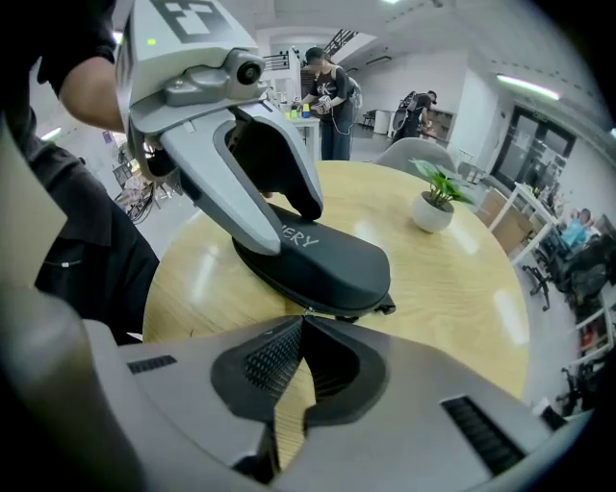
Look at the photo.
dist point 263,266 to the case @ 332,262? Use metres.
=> ~0.056 m
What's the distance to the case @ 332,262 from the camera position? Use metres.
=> ~0.093 m
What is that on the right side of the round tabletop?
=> A small plant in a white pot
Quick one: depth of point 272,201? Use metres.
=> ~0.248 m
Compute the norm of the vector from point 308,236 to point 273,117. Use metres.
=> ~0.104 m
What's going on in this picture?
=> Two grippers are at a round wooden table with a black case and a small potted plant, while people work in the room behind.
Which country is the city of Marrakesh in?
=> Morocco
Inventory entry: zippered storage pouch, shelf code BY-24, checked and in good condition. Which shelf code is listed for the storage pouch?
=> BY-24
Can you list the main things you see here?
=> Grippers, black case, round table, potted plant, people, chairs
